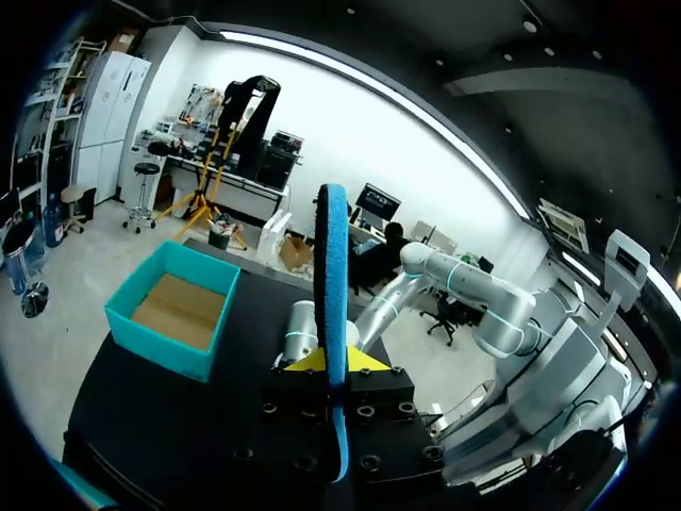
Tell me the distance from the camera to the surface at [396, 98]. [feet] A rough figure will do. Format: JSON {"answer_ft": 7}
How far is the surface at [428, 229] from me, looking through this camera, in feet? A rough figure will do. Format: JSON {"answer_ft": 11}
Guess how far the surface at [170, 168] is from the lens. [feet] A rough figure will do. Format: JSON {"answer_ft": 8}
